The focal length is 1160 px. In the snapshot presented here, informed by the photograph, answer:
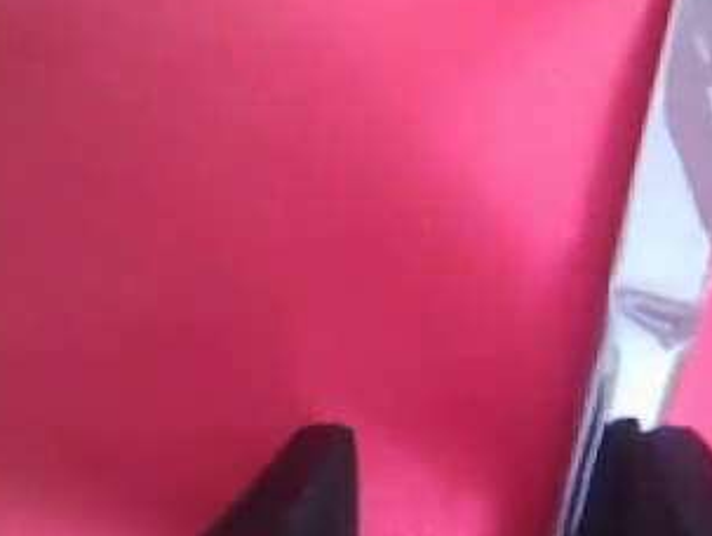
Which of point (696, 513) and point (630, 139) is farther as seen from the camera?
point (630, 139)

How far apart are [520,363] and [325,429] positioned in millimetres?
25

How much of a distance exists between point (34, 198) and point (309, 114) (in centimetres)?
3.1

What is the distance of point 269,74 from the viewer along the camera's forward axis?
0.434 ft

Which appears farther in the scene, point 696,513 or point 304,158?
point 304,158

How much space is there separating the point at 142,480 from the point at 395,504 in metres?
0.03

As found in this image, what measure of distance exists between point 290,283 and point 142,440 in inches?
0.88

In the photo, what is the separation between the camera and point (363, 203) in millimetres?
131

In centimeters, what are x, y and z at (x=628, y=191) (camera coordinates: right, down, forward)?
(3.1, -0.9, 13.1)

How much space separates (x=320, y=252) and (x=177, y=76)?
0.084ft

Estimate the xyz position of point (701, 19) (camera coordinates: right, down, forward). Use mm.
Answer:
(40, -29, 131)

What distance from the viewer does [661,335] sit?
0.13 m

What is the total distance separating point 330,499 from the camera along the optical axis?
102 millimetres

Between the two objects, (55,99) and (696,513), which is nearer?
(696,513)

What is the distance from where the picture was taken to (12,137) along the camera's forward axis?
0.13 metres

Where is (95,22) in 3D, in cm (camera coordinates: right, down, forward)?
(-2.9, -2.7, 13.2)

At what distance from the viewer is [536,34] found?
13.2 centimetres

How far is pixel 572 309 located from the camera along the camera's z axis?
0.13 meters

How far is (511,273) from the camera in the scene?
0.13m

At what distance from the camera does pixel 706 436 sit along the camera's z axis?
12.8cm
